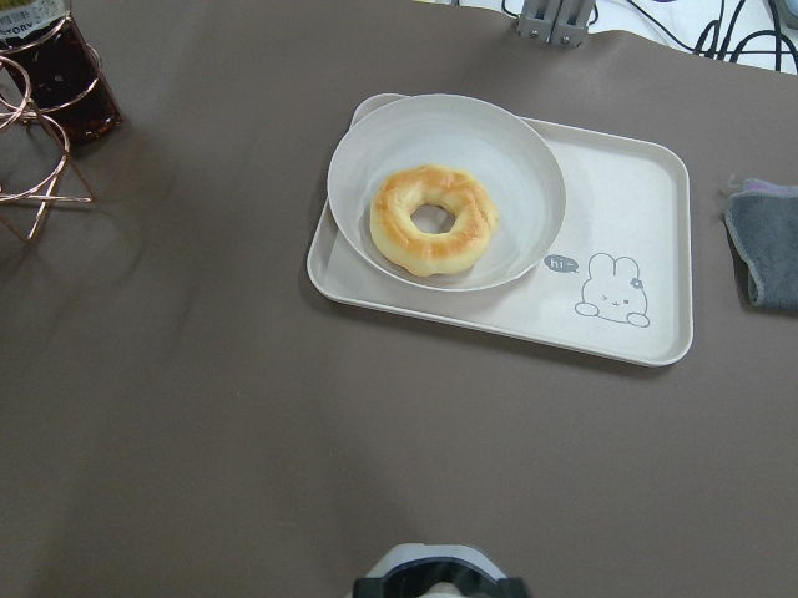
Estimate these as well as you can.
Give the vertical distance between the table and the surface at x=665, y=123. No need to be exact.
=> 0 inches
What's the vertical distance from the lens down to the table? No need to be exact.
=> 16 inches
